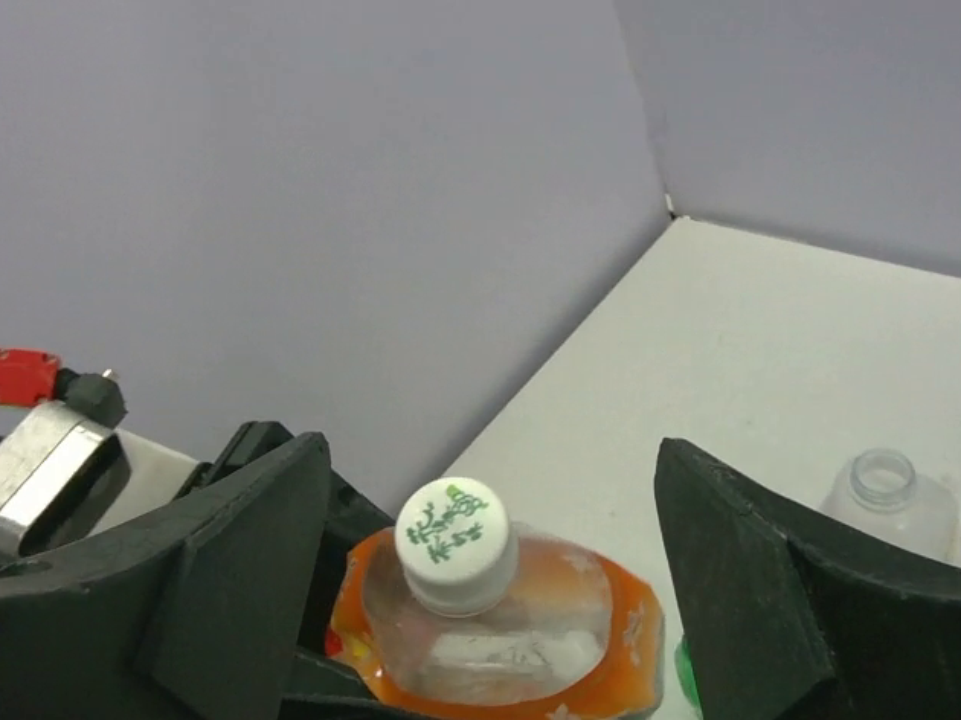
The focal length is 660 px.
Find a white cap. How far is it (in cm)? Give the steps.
Location: (456, 537)
Opposite edges: (431, 482), (482, 611)
Apparent size = √((482 - 431)² + (611 - 482)²) = 139 px
Physical size ≈ 3.7 cm
Distance from the camera = focal length × physical size / apparent size = 660 × 3.7 / 139 = 17.6 cm
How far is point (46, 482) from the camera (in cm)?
18.7
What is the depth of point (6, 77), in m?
0.451
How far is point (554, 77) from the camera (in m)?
0.779
